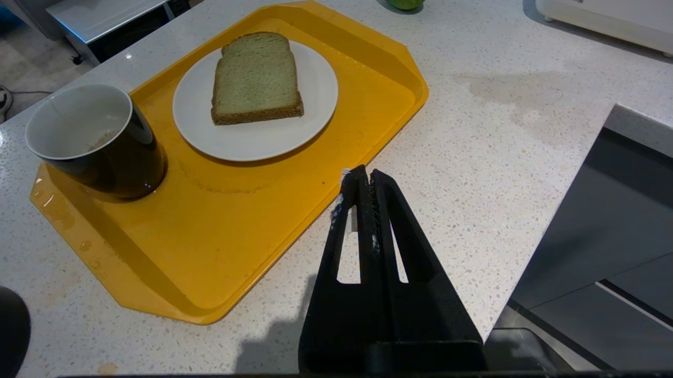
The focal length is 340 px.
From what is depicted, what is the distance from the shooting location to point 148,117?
42.9 cm

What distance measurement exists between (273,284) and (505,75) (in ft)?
1.33

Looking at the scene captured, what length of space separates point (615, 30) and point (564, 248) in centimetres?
44.1

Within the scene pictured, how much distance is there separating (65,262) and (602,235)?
81.9 cm

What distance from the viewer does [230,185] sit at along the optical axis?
0.38 m

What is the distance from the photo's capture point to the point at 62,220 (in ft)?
1.09

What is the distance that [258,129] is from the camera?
40.8cm

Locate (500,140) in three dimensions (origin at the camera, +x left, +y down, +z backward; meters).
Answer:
(-0.197, -0.063, -0.410)

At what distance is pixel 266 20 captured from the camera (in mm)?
524

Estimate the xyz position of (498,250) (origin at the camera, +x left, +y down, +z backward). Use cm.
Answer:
(-16.3, 5.7, -34.3)

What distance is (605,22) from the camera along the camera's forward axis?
0.47 meters

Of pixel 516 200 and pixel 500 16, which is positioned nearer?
pixel 516 200

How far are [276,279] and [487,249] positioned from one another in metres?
0.21

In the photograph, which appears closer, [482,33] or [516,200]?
[516,200]

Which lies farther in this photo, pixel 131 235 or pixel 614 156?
pixel 614 156

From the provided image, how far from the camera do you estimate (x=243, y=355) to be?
297 mm

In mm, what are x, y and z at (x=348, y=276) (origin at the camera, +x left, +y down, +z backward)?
(-11, 80, -327)

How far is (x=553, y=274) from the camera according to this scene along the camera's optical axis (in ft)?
2.69

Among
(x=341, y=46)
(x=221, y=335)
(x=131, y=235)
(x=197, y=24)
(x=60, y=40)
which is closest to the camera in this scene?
(x=221, y=335)

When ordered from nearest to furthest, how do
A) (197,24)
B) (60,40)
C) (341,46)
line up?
(341,46) < (197,24) < (60,40)

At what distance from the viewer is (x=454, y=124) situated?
1.388ft

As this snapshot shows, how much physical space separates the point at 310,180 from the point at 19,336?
0.965ft

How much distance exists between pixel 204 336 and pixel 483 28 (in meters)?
0.55
